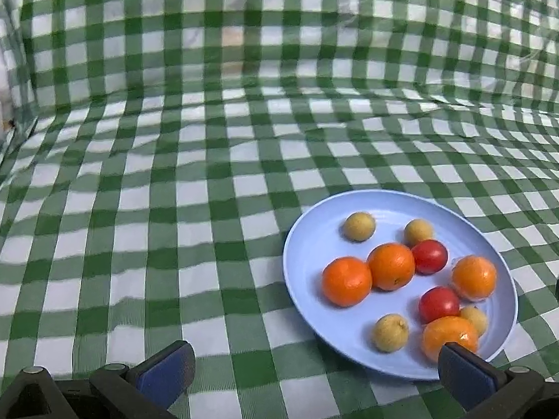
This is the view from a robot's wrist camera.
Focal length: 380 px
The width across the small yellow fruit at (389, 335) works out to 2.6 centimeters.
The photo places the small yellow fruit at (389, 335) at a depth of 25.7 centimeters.
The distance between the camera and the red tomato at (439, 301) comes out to 27.5 centimeters.
